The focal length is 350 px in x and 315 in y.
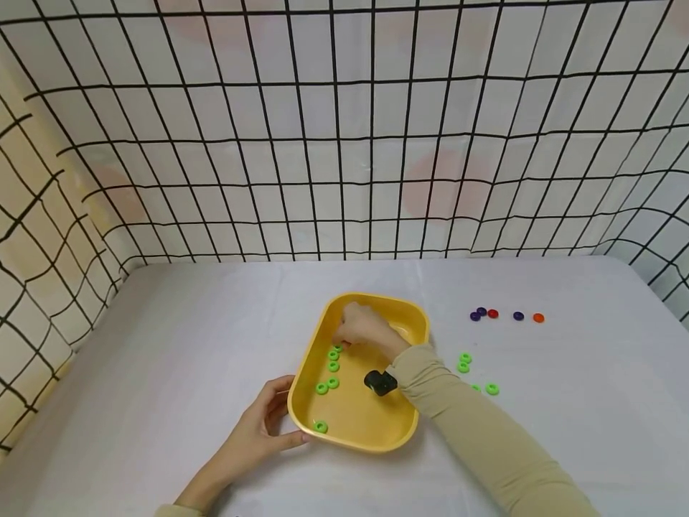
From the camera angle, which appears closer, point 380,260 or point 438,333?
point 438,333

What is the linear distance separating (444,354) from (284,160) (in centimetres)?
42.7

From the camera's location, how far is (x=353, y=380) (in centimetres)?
51.0

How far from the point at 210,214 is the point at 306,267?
0.699ft

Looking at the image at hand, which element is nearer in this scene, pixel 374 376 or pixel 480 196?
pixel 374 376

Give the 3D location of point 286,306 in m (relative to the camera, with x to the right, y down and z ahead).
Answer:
(-0.107, 0.099, 0.639)

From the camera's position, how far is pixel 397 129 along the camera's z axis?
523 millimetres

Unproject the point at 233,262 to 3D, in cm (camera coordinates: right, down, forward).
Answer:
(-22.8, 0.8, 71.5)

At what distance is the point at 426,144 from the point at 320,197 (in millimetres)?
202

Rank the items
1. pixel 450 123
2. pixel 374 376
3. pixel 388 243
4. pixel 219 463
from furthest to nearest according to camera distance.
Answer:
pixel 388 243
pixel 450 123
pixel 374 376
pixel 219 463

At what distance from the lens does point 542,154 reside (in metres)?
0.542

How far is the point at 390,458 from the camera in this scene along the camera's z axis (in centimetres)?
42.7

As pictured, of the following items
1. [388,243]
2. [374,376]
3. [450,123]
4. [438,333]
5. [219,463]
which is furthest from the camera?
[388,243]

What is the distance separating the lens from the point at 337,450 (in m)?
0.432

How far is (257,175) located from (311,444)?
0.449 meters

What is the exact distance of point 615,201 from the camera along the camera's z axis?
2.010 feet

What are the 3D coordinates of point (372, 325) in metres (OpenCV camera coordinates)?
(0.037, 0.099, 0.460)

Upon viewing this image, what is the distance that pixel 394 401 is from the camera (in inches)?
18.95

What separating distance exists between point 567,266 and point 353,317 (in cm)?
47.3

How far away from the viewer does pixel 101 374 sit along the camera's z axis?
0.523 meters

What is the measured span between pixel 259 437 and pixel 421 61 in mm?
562

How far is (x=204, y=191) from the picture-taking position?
0.604 meters

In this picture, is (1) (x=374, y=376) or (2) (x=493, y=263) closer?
(1) (x=374, y=376)
